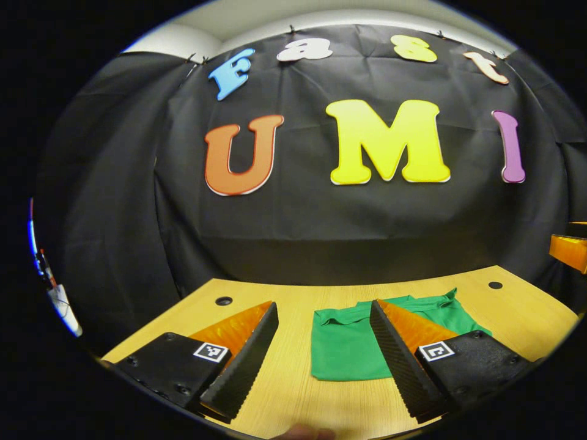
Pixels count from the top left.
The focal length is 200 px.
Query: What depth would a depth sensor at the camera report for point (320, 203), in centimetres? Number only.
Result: 52.8
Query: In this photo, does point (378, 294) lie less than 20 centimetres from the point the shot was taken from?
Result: No
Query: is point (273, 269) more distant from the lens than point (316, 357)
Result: Yes
